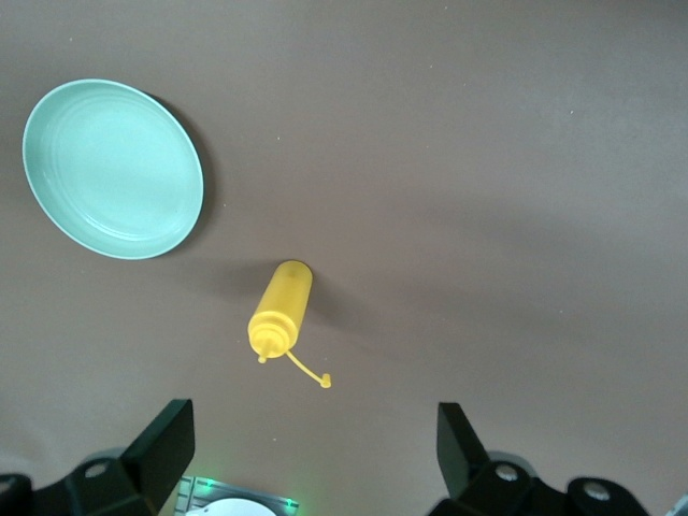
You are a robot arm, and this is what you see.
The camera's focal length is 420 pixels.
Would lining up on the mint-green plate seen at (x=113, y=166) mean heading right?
no

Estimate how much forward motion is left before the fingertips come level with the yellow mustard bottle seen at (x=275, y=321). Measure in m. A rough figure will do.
0.22 m

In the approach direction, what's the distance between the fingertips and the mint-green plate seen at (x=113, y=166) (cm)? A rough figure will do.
33 cm

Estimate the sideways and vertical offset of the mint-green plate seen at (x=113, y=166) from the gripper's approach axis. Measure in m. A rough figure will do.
0.25 m left, 0.13 m up

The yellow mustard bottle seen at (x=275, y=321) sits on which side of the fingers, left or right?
left

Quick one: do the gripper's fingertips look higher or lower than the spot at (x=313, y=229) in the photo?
lower

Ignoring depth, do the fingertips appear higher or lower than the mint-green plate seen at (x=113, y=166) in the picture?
lower

